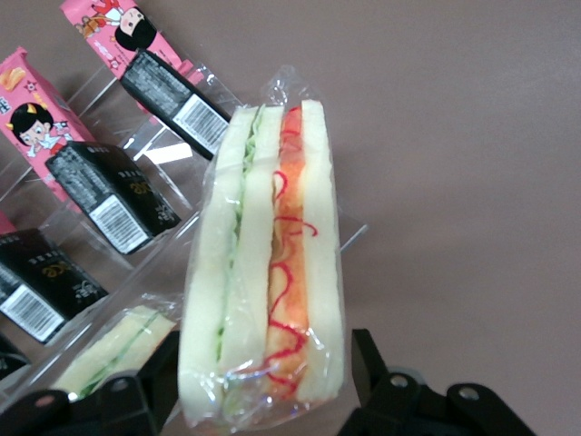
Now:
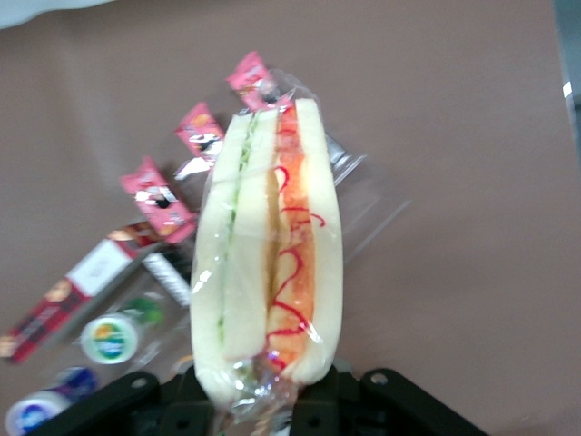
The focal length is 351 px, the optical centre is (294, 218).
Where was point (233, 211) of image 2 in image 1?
moved
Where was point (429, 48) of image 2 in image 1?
out of view
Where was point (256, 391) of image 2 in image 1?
moved
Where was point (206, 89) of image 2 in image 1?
[51, 34]
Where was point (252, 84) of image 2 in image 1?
[102, 17]
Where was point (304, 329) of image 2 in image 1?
moved
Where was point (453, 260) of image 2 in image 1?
[441, 300]
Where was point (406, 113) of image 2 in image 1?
[370, 76]
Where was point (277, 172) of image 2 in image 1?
moved
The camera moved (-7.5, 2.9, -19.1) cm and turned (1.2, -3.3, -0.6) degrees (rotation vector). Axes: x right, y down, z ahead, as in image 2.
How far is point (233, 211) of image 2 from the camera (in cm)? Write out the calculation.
Same point in image 1: it moved, so can't triangulate
Depth by eye ≈ 12.1 cm
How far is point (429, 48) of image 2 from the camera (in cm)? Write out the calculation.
Same point in image 1: out of view, so can't triangulate
Depth by eye ≈ 52.3 cm
